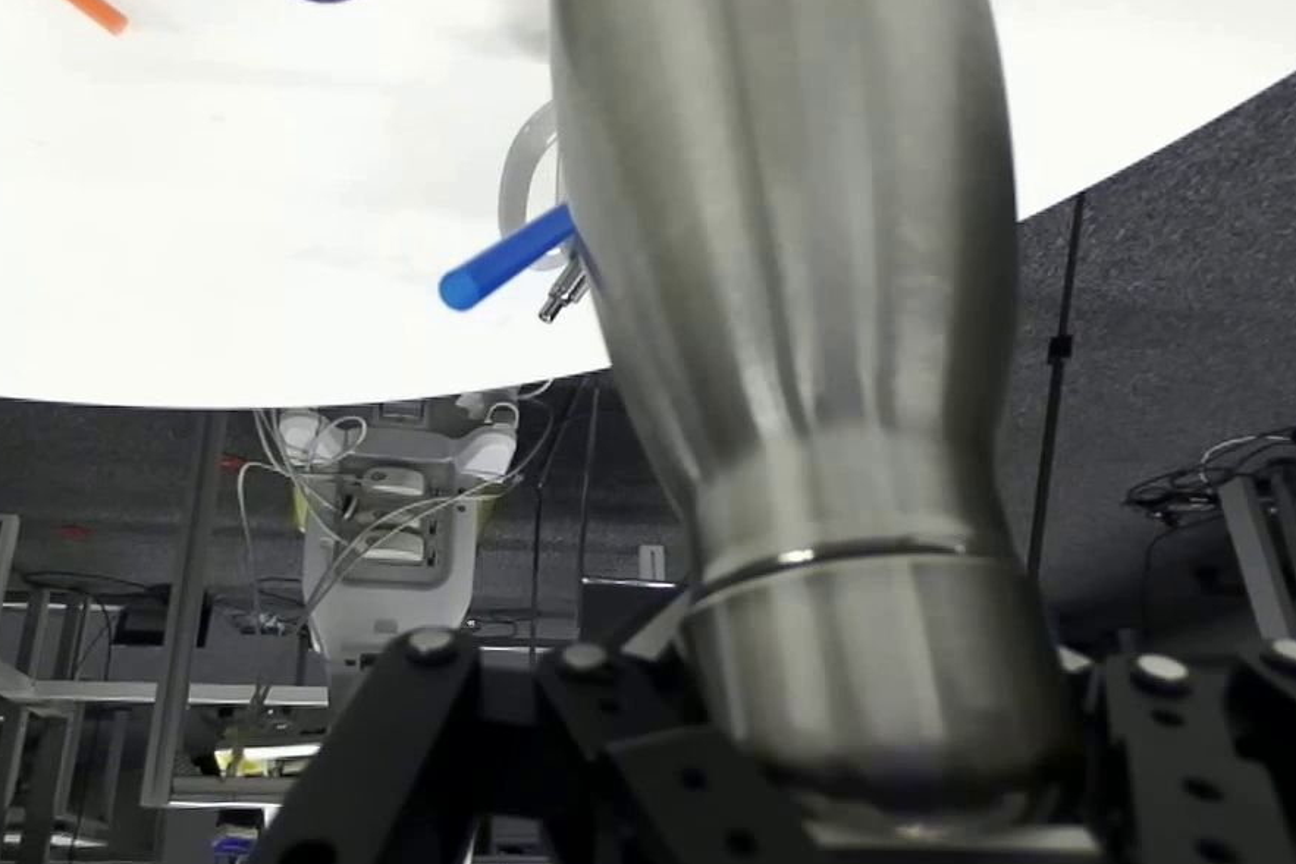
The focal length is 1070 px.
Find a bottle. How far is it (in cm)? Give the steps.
Pixel: (796, 250)
Edge pixels: (631, 411), (1007, 369)
Size in the image = sqrt((1007 - 631)^2 + (411 - 369)^2) = 378 px
Physical size: about 4.6 cm
Depth = focal length * physical size / size in the image = 1070 * 4.6 / 378 = 13.0 cm
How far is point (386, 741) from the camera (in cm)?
10.4
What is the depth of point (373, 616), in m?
2.758
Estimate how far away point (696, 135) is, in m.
0.127
